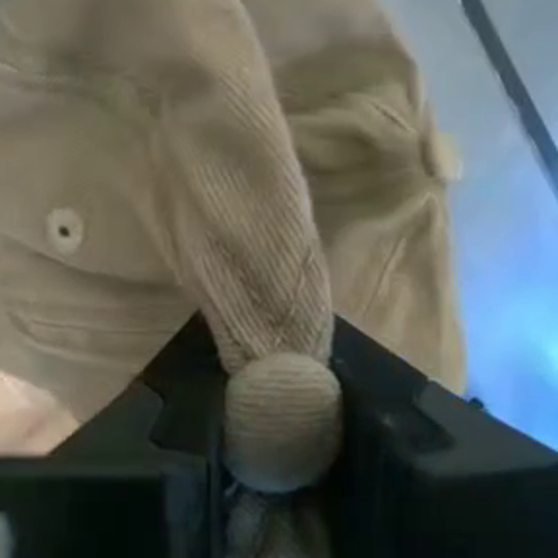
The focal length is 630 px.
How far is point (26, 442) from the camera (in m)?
0.302
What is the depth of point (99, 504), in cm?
3.6
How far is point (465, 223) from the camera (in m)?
1.723
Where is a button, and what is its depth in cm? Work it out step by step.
Pixel: (278, 390)
Opposite edges: (283, 353), (283, 491)
Size in the image = 491 - 353 = 138 px
Physical size ≈ 1.7 cm
Distance from the camera = focal length × physical size / size in the image = 630 × 1.7 / 138 = 7.8 cm
